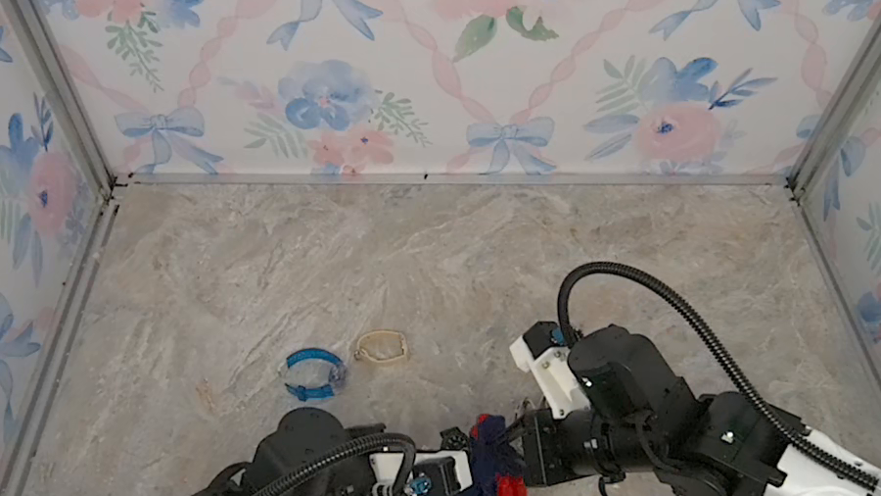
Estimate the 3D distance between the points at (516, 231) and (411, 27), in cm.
35.7
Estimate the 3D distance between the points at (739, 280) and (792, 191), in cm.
26.1
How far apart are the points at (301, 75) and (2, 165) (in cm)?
43.5
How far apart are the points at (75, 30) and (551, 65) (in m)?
0.696
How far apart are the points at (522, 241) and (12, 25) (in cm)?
79.4
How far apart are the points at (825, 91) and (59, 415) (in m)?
1.216
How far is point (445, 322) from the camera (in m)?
1.067
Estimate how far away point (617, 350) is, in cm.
57.7
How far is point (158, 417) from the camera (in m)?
0.964
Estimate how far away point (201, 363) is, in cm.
101.4
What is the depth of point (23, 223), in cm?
104.2
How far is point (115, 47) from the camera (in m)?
1.076
